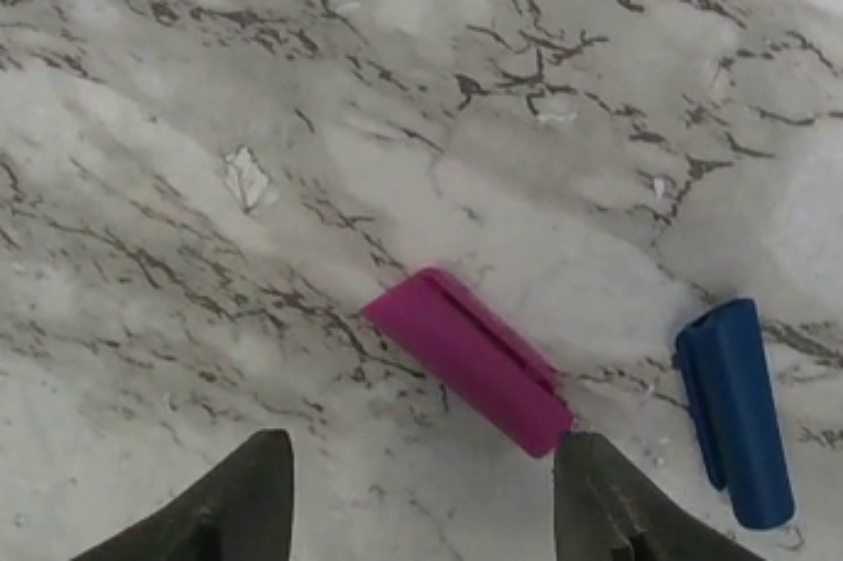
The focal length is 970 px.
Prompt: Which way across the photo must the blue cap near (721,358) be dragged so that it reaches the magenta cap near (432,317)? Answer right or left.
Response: left

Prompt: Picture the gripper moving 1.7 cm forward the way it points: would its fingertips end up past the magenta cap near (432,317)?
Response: No.

